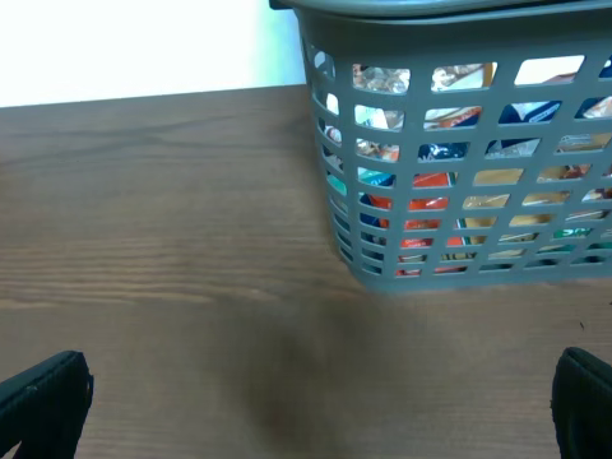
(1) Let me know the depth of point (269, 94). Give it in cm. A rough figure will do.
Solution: 60 centimetres
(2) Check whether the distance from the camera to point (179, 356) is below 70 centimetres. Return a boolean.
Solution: true
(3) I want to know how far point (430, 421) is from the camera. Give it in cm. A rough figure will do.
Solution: 31 centimetres
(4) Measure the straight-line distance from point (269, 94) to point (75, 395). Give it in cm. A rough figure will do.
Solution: 56 centimetres
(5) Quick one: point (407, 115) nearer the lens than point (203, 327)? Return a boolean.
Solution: true
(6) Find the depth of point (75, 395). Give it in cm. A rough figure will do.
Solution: 8 centimetres
